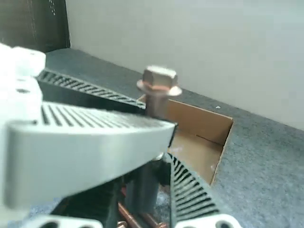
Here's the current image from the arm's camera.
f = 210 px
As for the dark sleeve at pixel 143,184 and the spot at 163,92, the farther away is the dark sleeve at pixel 143,184.
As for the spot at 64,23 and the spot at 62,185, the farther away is the spot at 64,23.
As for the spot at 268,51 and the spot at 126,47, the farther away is the spot at 126,47.
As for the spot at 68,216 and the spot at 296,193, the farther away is the spot at 296,193.
